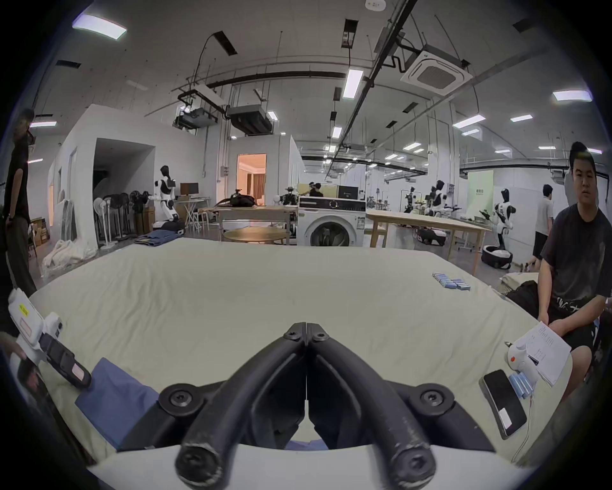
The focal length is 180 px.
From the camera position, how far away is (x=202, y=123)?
4492 mm

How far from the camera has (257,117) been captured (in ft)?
14.617

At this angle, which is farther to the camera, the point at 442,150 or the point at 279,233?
the point at 442,150

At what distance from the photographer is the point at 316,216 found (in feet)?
4.963

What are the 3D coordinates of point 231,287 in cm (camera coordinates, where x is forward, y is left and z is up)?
(52.0, 23.0, -13.1)

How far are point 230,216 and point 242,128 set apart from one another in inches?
197.01

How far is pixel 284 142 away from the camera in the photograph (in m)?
5.792

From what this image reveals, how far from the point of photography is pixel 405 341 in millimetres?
320

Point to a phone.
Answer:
(503, 402)

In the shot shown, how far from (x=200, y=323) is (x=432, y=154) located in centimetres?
769.0

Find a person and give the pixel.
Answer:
(576,266)

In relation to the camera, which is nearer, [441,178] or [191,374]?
[191,374]

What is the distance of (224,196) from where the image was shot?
6.149 metres

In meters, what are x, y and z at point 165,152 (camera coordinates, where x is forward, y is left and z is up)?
(3.704, 4.007, 2.632)

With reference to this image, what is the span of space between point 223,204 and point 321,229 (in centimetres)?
112.6

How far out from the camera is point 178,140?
4.067 meters

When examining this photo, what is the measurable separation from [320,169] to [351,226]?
7.131m

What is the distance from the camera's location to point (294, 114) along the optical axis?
23.079 ft
